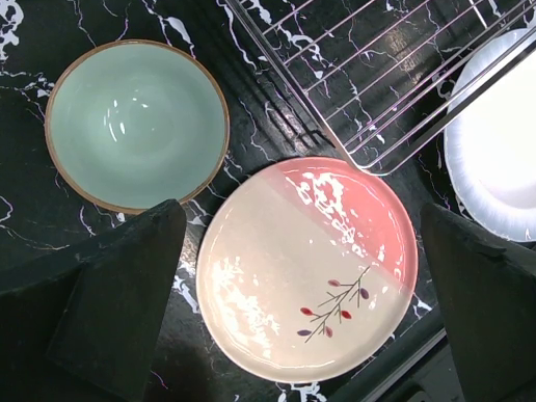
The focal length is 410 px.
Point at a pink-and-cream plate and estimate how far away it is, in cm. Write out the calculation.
Position in the image: (307, 267)
Edges: (255, 374), (357, 170)
Size in pixels = sqrt((357 - 255)^2 + (374 - 170)^2) = 228 px
Physical size: about 20.6 cm
Distance = focal length * physical size / size in pixels = 410 * 20.6 / 228 = 37.0 cm
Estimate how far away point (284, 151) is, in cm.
37.1
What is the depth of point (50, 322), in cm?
6.9
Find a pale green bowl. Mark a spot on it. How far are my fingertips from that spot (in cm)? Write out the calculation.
Where the fingertips would meet: pixel (303, 209), depth: about 14.9 cm
Pale green bowl: pixel (136, 125), depth: about 30.8 cm
Ahead = object depth - fingertip depth = 30.8 - 14.9 = 15.9 cm
Right of the fingertips: about -13.0 cm
Down from the fingertips: about -4.3 cm
Distance = sqrt(ahead^2 + right^2 + down^2) = sqrt(15.9^2 + (-13.0)^2 + (-4.3)^2) = 21.0 cm
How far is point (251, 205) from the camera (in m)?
0.35
